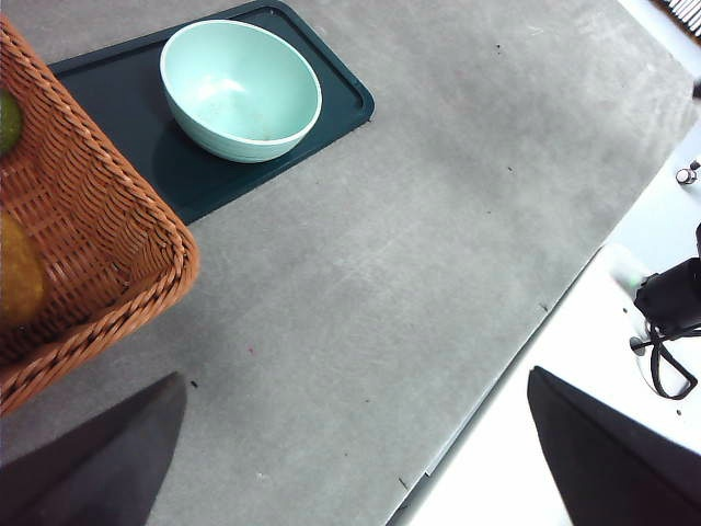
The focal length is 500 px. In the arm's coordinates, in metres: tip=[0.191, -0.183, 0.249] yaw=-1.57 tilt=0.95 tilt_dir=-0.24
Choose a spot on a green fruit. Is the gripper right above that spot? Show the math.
Green fruit: pixel (11, 114)
Going straight down, the gripper lands at: (244, 497)
Offset right in the picture ≈ -0.176 m
Offset up in the picture ≈ 0.202 m
Picture right, in the arm's axes = (cos(yaw), sin(yaw)) = (cos(-1.57), sin(-1.57)) = (0.001, -1.000)
Picture up, in the arm's axes = (-sin(yaw), cos(yaw)) = (1.000, 0.001)
Move = offset right × picture right + offset up × picture up = -0.176 × (0.001, -1.000) + 0.202 × (1.000, 0.001) = (0.202, 0.176) m
New position = tip + move = (0.191, -0.183) + (0.202, 0.176) = (0.393, -0.007) m
Distance to move = √(0.202² + 0.176²) = 0.268 m
Lined up (within 0.02 m)? 0.268 ≥ 0.02, so no
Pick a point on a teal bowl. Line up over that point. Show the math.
Teal bowl: pixel (242, 90)
Going straight down, the gripper lands at: (244, 497)
Offset right in the picture ≈ -0.043 m
Offset up in the picture ≈ 0.317 m
Picture right, in the arm's axes = (cos(yaw), sin(yaw)) = (cos(-1.57), sin(-1.57)) = (0.001, -1.000)
Picture up, in the arm's axes = (-sin(yaw), cos(yaw)) = (1.000, 0.001)
Move = offset right × picture right + offset up × picture up = -0.043 × (0.001, -1.000) + 0.317 × (1.000, 0.001) = (0.317, 0.043) m
New position = tip + move = (0.191, -0.183) + (0.317, 0.043) = (0.508, -0.140) m
Distance to move = √(0.317² + 0.043²) = 0.320 m
Lined up already (within 0.02 m)? 0.320 ≥ 0.02, so no
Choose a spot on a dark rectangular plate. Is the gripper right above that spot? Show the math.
Dark rectangular plate: pixel (115, 82)
Going straight down, the gripper lands at: (244, 497)
Offset right in the picture ≈ -0.141 m
Offset up in the picture ≈ 0.296 m
Picture right, in the arm's axes = (cos(yaw), sin(yaw)) = (cos(-1.57), sin(-1.57)) = (0.001, -1.000)
Picture up, in the arm's axes = (-sin(yaw), cos(yaw)) = (1.000, 0.001)
Move = offset right × picture right + offset up × picture up = -0.141 × (0.001, -1.000) + 0.296 × (1.000, 0.001) = (0.296, 0.141) m
New position = tip + move = (0.191, -0.183) + (0.296, 0.141) = (0.487, -0.042) m
Distance to move = √(0.296² + 0.141²) = 0.328 m
Lined up (within 0.02 m)? 0.328 ≥ 0.02, so no
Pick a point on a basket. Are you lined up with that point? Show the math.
Basket: pixel (121, 258)
Going straight down, the gripper lands at: (244, 497)
Offset right in the picture ≈ -0.099 m
Offset up in the picture ≈ 0.135 m
Picture right, in the arm's axes = (cos(yaw), sin(yaw)) = (cos(-1.57), sin(-1.57)) = (0.001, -1.000)
Picture up, in the arm's axes = (-sin(yaw), cos(yaw)) = (1.000, 0.001)
Move = offset right × picture right + offset up × picture up = -0.099 × (0.001, -1.000) + 0.135 × (1.000, 0.001) = (0.135, 0.099) m
New position = tip + move = (0.191, -0.183) + (0.135, 0.099) = (0.326, -0.084) m
Distance to move = √(0.135² + 0.099²) = 0.167 m
Lined up (within 0.02 m)? 0.167 ≥ 0.02, so no
